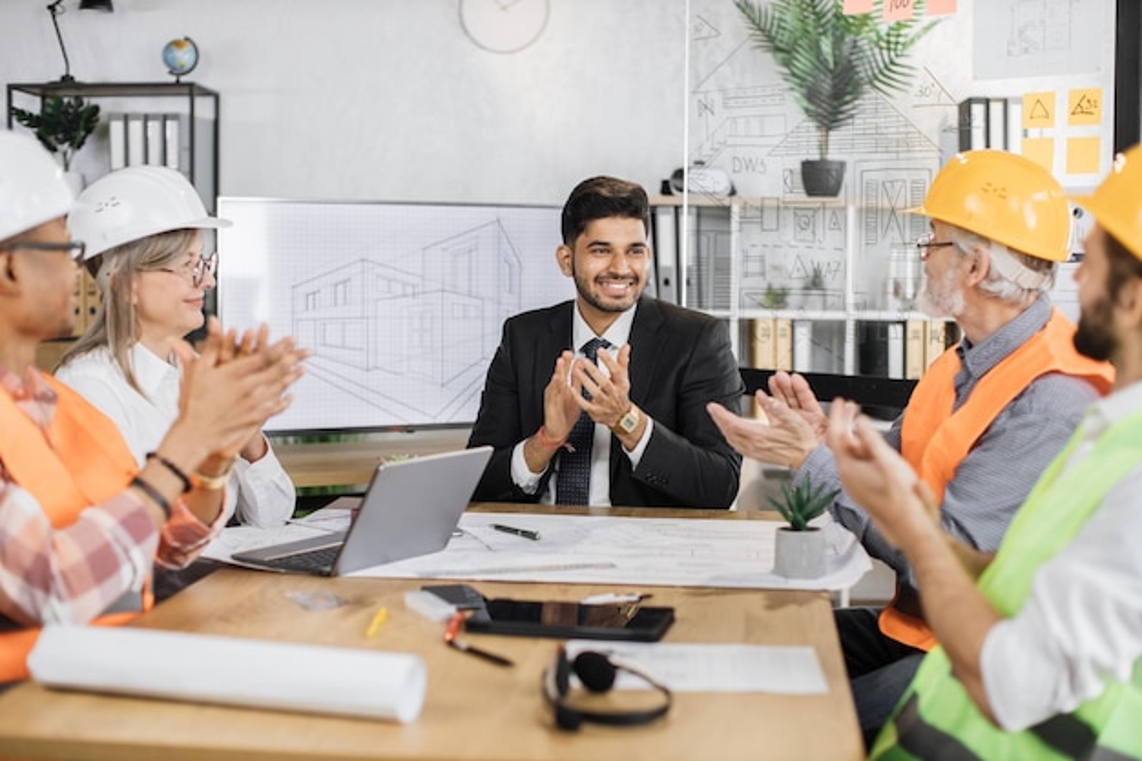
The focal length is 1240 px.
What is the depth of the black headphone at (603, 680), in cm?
133.0
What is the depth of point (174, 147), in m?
4.81
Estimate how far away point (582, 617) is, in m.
1.62
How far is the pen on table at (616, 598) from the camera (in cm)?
176.0
